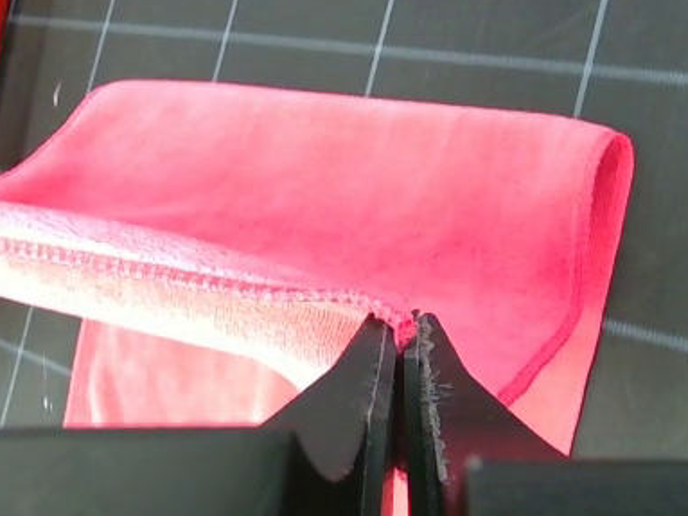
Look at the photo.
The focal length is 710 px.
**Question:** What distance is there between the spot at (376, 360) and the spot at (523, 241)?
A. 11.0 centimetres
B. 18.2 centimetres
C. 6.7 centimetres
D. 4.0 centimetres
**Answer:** B

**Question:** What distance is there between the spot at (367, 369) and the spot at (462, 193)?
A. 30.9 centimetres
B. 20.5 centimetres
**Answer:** B

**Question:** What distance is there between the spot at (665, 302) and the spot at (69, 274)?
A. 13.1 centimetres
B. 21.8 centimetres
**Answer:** B

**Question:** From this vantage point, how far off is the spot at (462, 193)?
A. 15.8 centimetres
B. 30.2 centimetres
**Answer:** B

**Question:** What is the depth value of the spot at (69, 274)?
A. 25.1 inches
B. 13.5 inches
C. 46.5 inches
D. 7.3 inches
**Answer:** D

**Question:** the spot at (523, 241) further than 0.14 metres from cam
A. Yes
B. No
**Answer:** A

